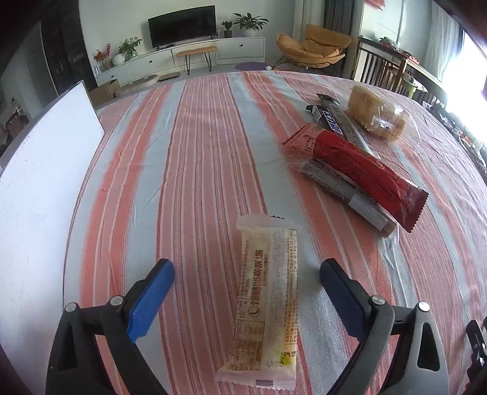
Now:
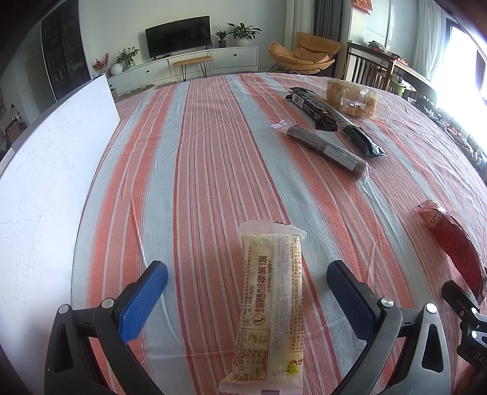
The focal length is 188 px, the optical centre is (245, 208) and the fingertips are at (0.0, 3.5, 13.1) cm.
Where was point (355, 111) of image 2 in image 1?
[382, 131]
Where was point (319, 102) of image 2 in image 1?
[339, 117]
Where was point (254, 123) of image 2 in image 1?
[258, 148]
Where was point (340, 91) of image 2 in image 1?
[372, 108]
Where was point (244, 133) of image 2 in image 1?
[244, 168]
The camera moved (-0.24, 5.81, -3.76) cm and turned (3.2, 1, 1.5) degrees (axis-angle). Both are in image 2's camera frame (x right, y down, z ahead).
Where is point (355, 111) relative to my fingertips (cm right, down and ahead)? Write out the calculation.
Match in image 1: (382, 131)
Lens distortion: too large to triangulate
Depth ≈ 22.4 cm
Right of the camera ≈ 16.9 cm
Down from the camera ≈ -15.0 cm
From the fingertips = (right, down, depth) - fingertips = (16.9, -15.0, 22.4) - (0.0, 3.5, 13.1) = (16.9, -18.5, 9.3) cm
Between the fingers? no
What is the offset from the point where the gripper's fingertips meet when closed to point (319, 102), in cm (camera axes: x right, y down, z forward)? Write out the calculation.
Match in image 1: (339, 117)
Lens distortion: too large to triangulate
Depth ≈ 23.4 cm
Right of the camera ≈ 11.1 cm
Down from the camera ≈ -15.9 cm
From the fingertips = (right, down, depth) - fingertips = (11.1, -15.9, 23.4) - (0.0, 3.5, 13.1) = (11.1, -19.4, 10.3) cm
Between the fingers? no
